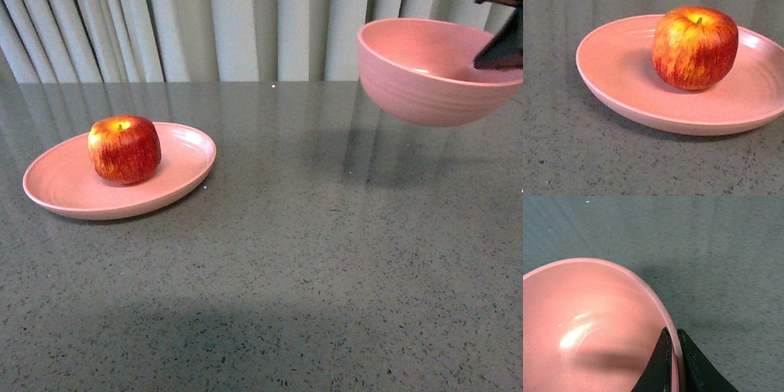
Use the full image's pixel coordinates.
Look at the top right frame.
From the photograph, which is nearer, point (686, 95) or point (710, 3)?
point (686, 95)

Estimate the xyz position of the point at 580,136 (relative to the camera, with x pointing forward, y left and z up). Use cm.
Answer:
(28.5, 5.4, -2.9)

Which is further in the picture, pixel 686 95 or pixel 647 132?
pixel 686 95

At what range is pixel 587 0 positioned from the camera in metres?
0.541

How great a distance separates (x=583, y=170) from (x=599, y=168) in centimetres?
1.1

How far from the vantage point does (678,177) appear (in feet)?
0.856

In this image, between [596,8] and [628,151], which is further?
[596,8]

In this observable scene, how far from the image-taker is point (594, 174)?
0.836ft

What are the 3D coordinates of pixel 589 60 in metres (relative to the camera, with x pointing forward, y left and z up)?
(0.342, 0.057, 0.033)

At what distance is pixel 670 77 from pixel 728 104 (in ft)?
0.171

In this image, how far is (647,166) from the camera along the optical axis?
10.49 inches

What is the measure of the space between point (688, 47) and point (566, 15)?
0.237 m

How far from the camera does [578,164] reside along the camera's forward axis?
26.1 centimetres

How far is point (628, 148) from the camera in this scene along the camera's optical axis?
279 millimetres

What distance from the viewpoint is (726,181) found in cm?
26.2

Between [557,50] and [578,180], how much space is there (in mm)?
191

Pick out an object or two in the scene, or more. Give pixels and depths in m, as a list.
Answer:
- plate (621,77): 0.353 m
- apple (693,47): 0.309 m

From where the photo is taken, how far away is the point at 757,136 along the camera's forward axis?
306mm
